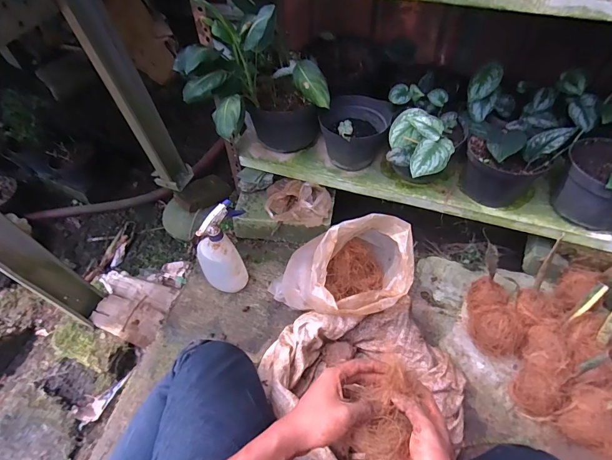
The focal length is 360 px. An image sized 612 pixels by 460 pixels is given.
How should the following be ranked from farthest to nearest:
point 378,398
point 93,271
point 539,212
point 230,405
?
point 93,271
point 539,212
point 230,405
point 378,398

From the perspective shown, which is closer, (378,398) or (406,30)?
(378,398)

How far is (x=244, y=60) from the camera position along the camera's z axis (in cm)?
76.0

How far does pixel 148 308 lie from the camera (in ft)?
2.980

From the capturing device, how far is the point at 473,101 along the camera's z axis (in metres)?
0.819

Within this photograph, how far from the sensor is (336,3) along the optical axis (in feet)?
3.607

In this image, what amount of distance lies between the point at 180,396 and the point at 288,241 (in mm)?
502

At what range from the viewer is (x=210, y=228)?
75.1 cm

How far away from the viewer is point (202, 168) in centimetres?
128.5

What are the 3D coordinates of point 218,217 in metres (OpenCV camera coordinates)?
(-0.181, -0.026, 0.750)

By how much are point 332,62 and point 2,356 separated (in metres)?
1.126

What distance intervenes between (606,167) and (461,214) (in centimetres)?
29.3

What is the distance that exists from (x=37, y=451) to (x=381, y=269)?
31.69 inches

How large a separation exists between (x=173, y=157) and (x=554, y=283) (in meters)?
1.041

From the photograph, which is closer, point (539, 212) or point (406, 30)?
point (539, 212)

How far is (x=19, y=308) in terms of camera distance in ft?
3.210

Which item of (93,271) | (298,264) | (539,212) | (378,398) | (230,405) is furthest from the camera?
(93,271)

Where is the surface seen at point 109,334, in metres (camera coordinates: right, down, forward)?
(-0.466, 0.247, 0.863)

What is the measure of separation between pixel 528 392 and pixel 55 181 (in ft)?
4.818

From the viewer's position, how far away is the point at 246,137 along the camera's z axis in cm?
106.0

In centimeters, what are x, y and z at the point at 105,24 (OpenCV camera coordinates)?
(-41.5, -42.6, 75.5)

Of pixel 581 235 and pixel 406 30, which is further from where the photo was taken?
pixel 406 30

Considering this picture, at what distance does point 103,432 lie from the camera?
29.76 inches
